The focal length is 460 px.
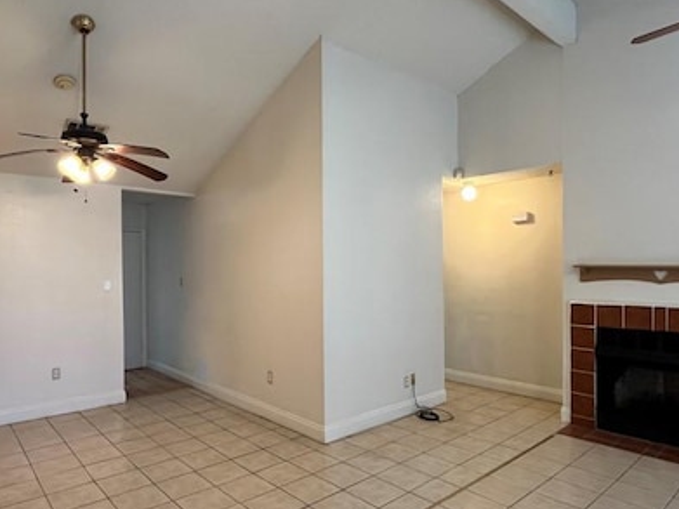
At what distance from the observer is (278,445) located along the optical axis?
3.73 metres

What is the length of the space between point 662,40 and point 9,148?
5.59m

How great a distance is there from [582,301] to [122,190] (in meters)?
4.89

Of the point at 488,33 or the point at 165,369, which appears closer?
the point at 488,33

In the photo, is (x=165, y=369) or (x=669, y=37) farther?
(x=165, y=369)

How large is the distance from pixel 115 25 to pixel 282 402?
331 centimetres

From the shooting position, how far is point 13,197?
4344mm

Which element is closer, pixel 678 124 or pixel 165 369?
pixel 678 124

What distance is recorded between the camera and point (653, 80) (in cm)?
398

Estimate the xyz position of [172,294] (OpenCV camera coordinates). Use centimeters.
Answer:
(-225, 55, 596)

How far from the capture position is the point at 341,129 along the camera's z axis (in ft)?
13.0

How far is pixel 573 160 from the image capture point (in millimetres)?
4369

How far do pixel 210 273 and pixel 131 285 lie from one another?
83.1 inches

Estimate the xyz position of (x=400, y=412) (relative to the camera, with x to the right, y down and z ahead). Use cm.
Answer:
(57, 154, 445)

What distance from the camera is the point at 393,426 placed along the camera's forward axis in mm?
4222

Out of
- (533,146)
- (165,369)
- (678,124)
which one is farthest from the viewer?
(165,369)

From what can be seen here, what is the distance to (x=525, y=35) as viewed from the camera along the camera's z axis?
15.2ft

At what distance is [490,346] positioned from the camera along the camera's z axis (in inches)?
222

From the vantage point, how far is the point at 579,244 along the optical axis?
436 centimetres

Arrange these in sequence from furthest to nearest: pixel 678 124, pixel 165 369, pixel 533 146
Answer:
pixel 165 369, pixel 533 146, pixel 678 124

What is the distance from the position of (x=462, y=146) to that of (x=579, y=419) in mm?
2935

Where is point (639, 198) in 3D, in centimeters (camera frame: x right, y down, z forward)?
(247, -45, 406)

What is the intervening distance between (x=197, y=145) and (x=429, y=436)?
3.57 metres
